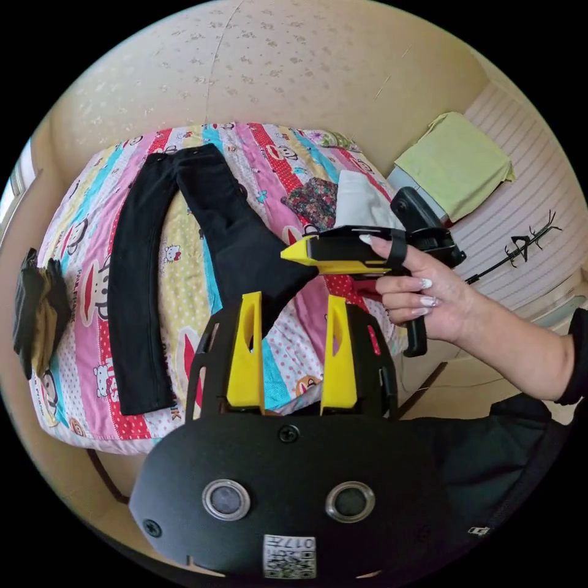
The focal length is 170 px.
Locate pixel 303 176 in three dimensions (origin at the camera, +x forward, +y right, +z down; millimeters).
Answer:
(942, 42, -787)

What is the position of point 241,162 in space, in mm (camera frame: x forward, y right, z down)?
(855, -356, -874)

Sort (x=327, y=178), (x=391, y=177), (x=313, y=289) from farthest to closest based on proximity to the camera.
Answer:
1. (x=391, y=177)
2. (x=327, y=178)
3. (x=313, y=289)

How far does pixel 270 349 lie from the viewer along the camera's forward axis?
48.6cm

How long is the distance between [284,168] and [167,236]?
0.859m

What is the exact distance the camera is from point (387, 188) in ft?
4.219

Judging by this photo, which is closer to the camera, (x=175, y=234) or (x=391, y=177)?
(x=175, y=234)

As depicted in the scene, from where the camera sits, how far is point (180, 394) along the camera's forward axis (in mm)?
362

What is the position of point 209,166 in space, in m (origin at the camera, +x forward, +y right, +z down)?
(0.715, -0.486, -0.737)

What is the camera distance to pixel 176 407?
341 mm

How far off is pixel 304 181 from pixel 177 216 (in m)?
0.748

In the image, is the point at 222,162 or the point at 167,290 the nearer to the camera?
the point at 167,290

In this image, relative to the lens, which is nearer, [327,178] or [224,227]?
[224,227]

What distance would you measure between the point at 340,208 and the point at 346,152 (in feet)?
4.871

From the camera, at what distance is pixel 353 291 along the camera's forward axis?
0.671 meters

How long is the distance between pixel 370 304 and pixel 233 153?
1.258 metres

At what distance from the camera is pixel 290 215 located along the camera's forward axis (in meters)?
0.752

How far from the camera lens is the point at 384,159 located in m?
2.020

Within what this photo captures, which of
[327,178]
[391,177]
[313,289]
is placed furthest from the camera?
[391,177]

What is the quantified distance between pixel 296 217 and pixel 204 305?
22.28 inches

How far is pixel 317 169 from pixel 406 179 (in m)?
2.216

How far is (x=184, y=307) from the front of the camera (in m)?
0.465

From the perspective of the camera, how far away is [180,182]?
571 millimetres
